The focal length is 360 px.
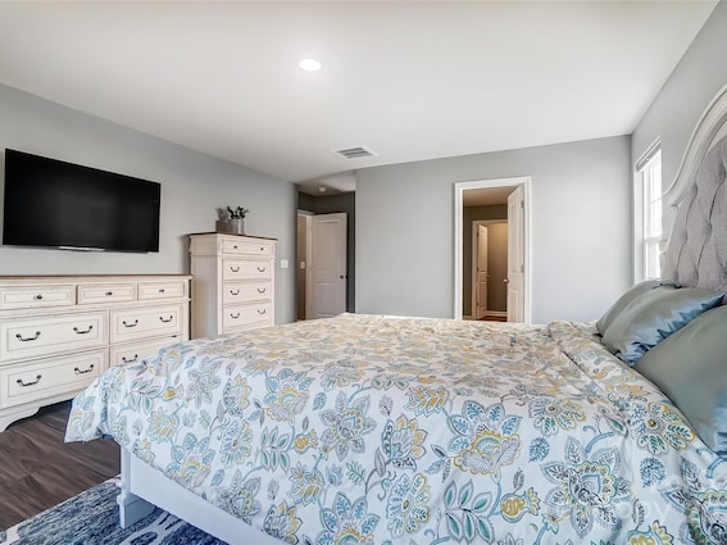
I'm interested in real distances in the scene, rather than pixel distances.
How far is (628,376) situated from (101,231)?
3.88 metres

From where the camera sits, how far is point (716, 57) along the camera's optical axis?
1.75m

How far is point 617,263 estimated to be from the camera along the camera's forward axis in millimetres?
3542

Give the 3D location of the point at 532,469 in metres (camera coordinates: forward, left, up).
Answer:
(0.87, -0.42, -0.49)

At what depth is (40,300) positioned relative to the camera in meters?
2.61

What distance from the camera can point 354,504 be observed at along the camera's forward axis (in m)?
1.02

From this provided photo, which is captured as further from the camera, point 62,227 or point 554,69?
point 62,227

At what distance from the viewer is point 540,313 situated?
12.5 feet

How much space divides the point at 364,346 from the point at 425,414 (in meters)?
0.65

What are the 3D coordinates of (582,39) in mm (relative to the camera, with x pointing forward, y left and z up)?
(2043, -1283, 1362)

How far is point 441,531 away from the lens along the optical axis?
35.5 inches

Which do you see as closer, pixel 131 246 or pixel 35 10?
pixel 35 10

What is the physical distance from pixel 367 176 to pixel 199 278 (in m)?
2.45

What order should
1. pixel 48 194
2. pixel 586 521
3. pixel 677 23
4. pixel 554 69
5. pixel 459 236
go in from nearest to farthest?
pixel 586 521
pixel 677 23
pixel 554 69
pixel 48 194
pixel 459 236

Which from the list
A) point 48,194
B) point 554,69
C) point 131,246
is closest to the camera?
point 554,69

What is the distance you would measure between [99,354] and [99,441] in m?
0.87

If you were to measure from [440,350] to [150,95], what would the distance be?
291 centimetres

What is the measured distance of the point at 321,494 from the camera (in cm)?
107

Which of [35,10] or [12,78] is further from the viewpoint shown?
[12,78]

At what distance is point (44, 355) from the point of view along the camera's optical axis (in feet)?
8.60

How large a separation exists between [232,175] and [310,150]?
124 cm

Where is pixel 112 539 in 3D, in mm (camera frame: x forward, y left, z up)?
(1475, 1023, -1088)

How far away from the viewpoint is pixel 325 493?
106 centimetres
